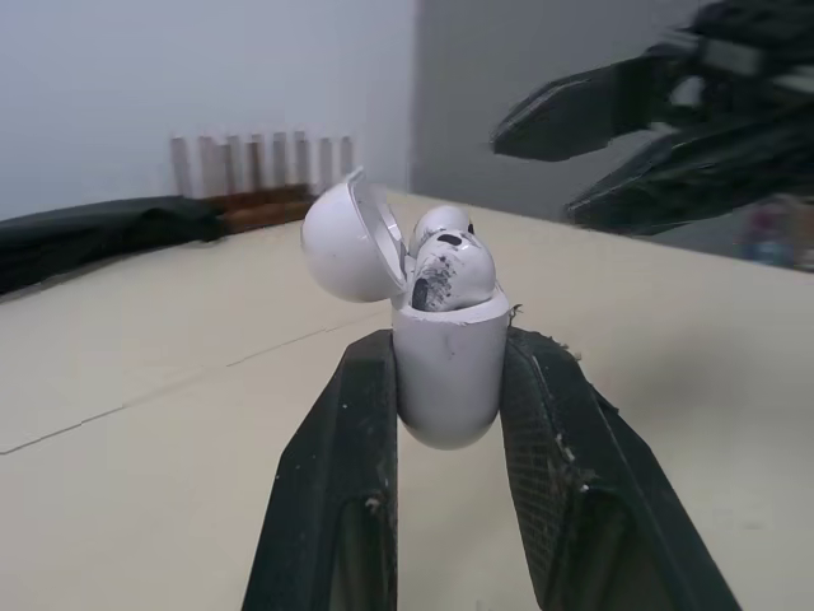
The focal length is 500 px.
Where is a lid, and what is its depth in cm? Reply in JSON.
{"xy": [347, 242], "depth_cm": 7.8}
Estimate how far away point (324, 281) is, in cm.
8.1
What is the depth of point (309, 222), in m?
0.081
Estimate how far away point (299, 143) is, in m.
0.735
